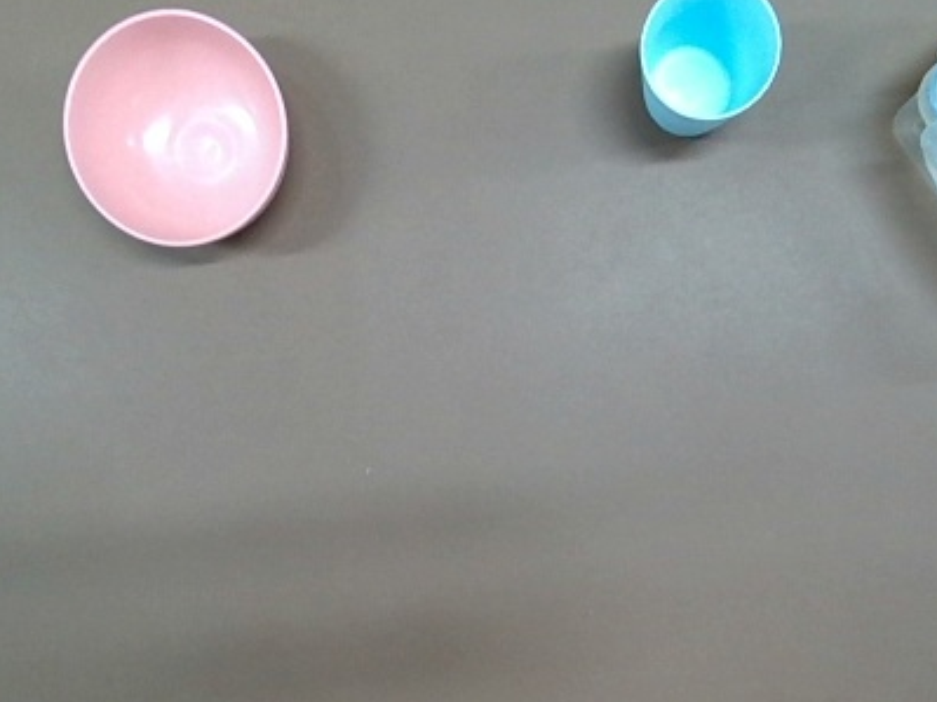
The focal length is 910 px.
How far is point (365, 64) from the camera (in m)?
0.57
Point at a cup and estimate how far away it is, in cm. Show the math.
Pixel: (710, 43)
Endpoints: (642, 55), (780, 55)
Size in pixels = 780 - 642 = 138 px
True size ≈ 8.1 cm
Distance = focal length · true size / size in pixels = 910 · 8.1 / 138 = 53.4 cm
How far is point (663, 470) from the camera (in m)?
0.60
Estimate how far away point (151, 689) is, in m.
0.64
